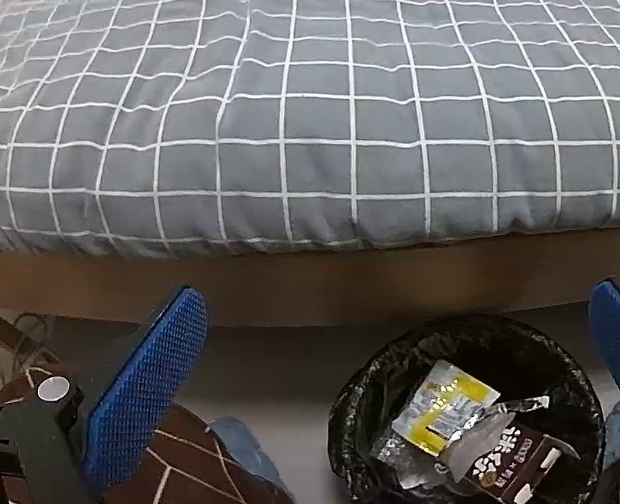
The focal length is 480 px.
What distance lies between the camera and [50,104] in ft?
1.172

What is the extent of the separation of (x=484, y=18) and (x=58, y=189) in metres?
0.398

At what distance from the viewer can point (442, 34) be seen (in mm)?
366

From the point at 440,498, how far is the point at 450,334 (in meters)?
0.235

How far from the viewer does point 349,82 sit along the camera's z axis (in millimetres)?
335

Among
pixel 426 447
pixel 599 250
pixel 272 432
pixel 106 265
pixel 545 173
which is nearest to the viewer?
pixel 545 173

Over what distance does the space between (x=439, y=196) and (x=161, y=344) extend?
25.0 centimetres

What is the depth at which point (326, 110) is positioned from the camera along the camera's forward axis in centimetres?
32.6

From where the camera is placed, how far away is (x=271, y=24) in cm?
38.4

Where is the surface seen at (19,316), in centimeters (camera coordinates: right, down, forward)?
(-58.9, 15.7, 83.6)

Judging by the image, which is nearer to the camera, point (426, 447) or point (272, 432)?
point (426, 447)

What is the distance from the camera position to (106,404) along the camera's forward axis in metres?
0.079

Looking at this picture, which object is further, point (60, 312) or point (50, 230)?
point (60, 312)

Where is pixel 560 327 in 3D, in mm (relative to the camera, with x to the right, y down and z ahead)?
(408, 141, 717)

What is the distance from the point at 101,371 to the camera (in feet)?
0.285

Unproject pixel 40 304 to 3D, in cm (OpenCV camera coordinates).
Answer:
(-35.6, 8.4, 55.7)

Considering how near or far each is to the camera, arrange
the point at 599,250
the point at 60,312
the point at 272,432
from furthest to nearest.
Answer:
the point at 272,432 → the point at 60,312 → the point at 599,250

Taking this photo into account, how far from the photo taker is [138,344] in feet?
0.314

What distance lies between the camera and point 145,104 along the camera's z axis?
0.358 m

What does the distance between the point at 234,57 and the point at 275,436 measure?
22.75 inches

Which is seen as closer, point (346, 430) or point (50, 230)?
point (50, 230)

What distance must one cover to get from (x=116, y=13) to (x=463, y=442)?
0.598 meters

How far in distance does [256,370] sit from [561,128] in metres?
0.624
